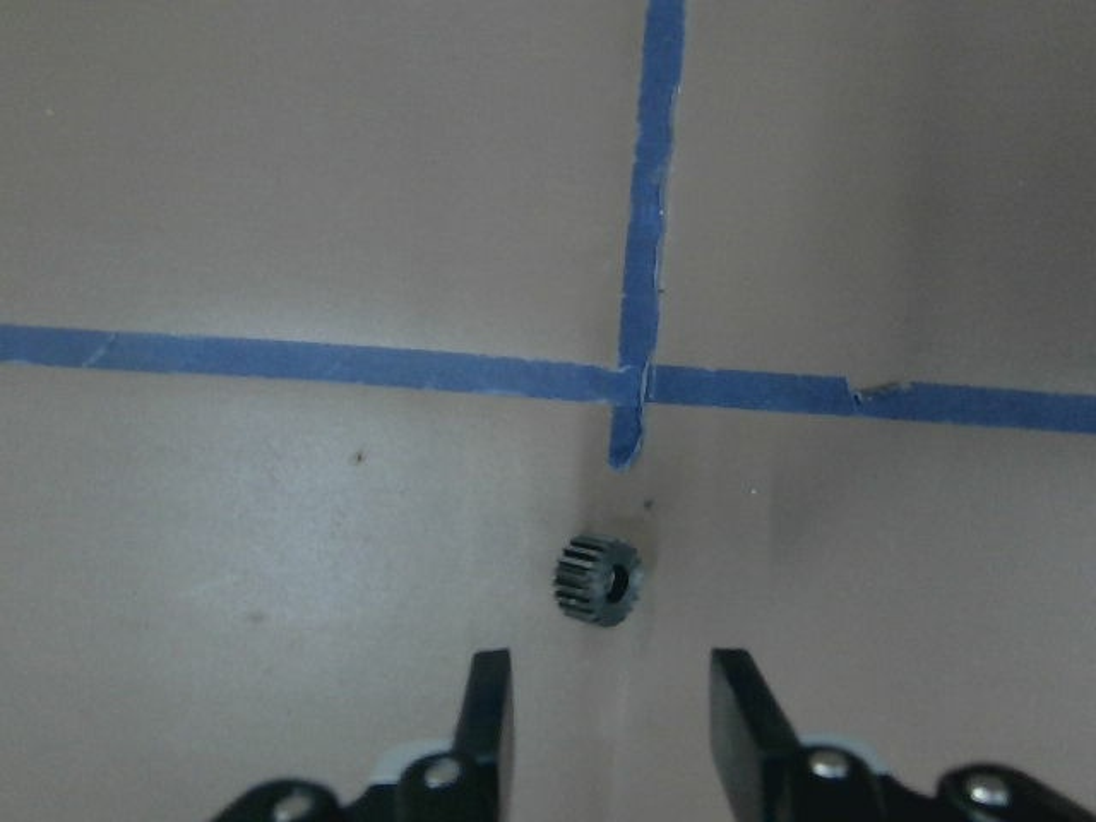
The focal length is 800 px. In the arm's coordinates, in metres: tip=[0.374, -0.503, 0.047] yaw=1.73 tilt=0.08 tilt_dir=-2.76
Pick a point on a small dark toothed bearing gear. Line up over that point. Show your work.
Small dark toothed bearing gear: at (600, 572)
Where the gripper would land: (601, 630)
Error right in the image ≈ 0.000 m
Error up in the image ≈ 0.015 m
Image right, in the arm's axes = (cos(yaw), sin(yaw)) = (cos(1.73), sin(1.73)) = (-0.159, 0.987)
Image up, in the arm's axes = (-sin(yaw), cos(yaw)) = (-0.987, -0.159)
Move = error right × image right + error up × image up = 0.000 × (-0.159, 0.987) + 0.015 × (-0.987, -0.159) = (-0.015, -0.002) m
Goal = tip + move = (0.374, -0.503) + (-0.015, -0.002) = (0.359, -0.505) m
Length of the move = √((-0.015)² + (-0.002)²) = 0.015 m
Already lined up (within 0.02 m)? 0.015 < 0.02, so yes
